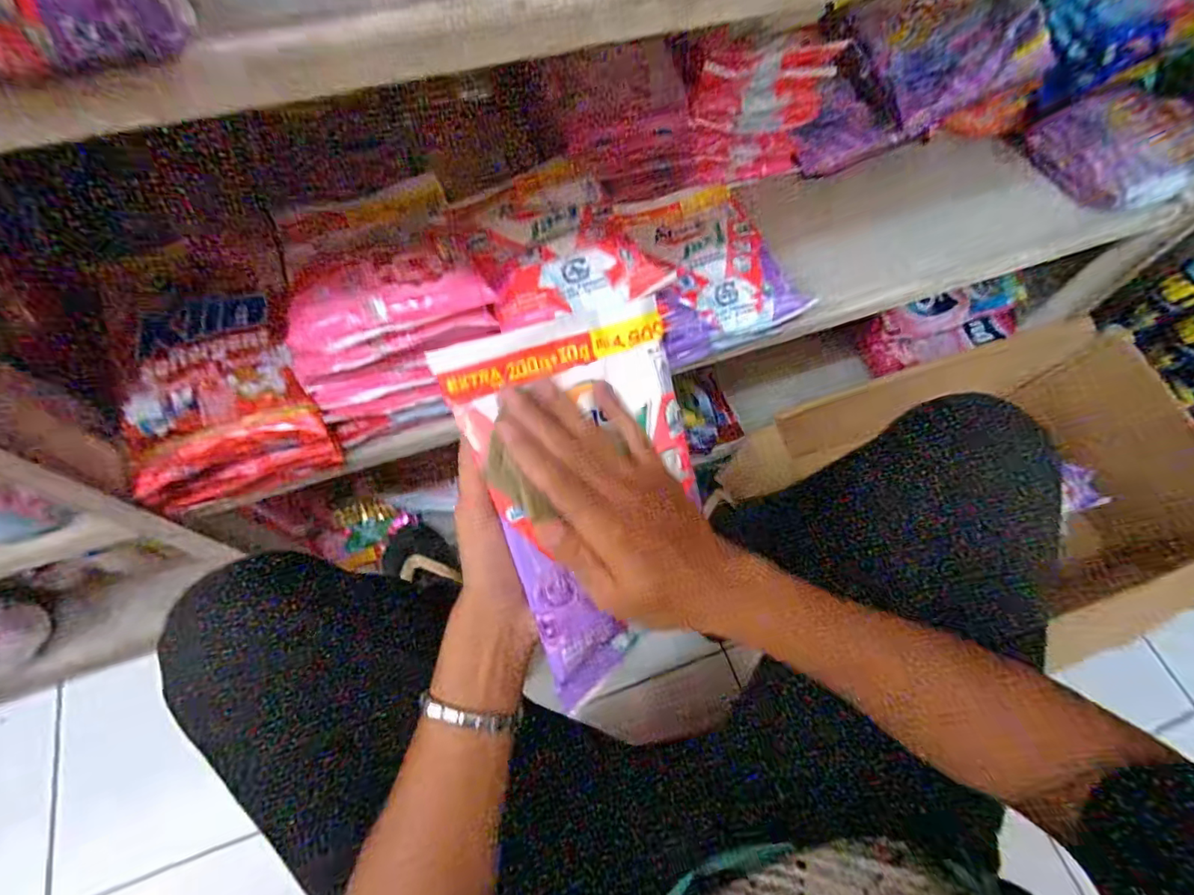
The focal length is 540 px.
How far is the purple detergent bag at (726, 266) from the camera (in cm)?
58.4
